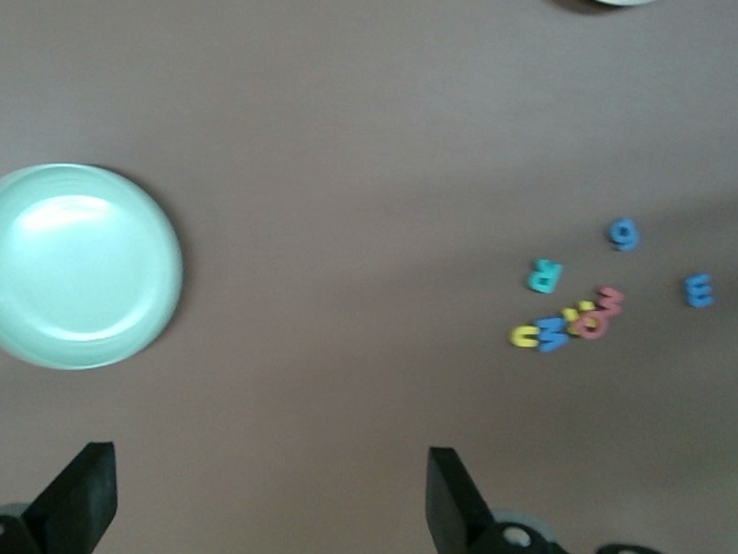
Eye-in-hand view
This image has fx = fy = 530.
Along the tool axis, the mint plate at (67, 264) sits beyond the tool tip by 36 centimetres.
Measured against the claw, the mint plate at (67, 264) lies left.
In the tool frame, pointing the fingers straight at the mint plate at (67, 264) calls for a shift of 23 centimetres to the left and 4 centimetres up.
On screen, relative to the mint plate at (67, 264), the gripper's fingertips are lower.
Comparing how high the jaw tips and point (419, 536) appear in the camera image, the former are higher.
